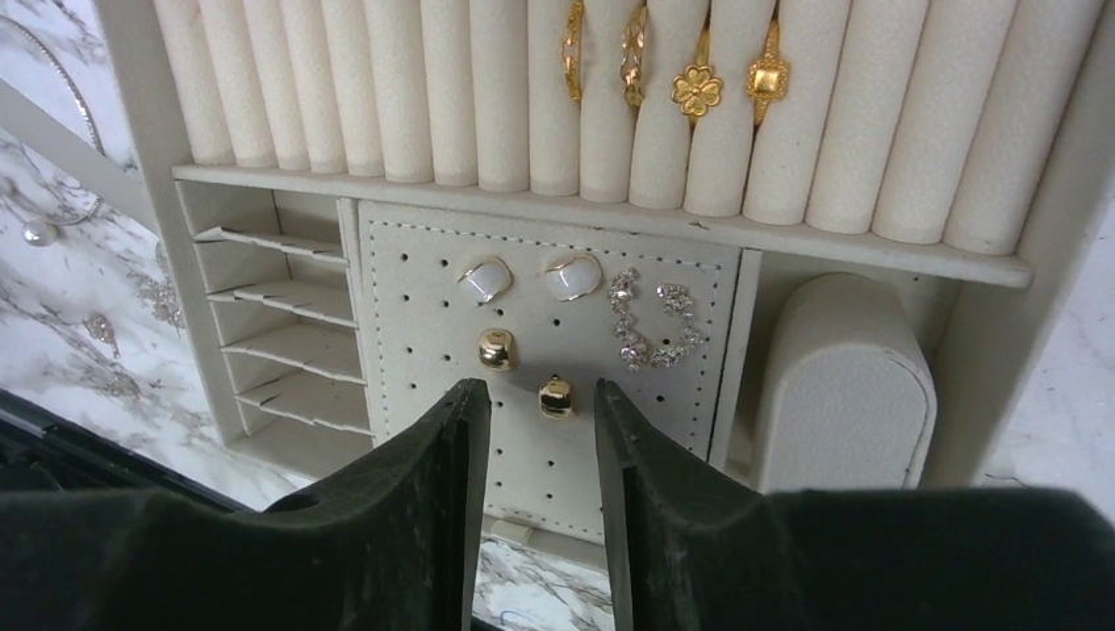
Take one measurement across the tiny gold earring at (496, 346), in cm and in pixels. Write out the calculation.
True size ≈ 1.2 cm
Edge pixels: (496, 329), (496, 371)
Size in the image = 371 - 329 = 42 px
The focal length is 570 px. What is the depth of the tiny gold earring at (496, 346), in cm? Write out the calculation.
Distance from the camera = focal length · true size / size in the image = 570 · 1.2 / 42 = 16.3 cm
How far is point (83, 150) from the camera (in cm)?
14.8
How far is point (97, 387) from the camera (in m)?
0.389
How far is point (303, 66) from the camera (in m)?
0.151
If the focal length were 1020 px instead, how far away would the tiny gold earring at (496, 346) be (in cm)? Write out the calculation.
Distance from the camera = focal length · true size / size in the image = 1020 · 1.2 / 42 = 29.1 cm
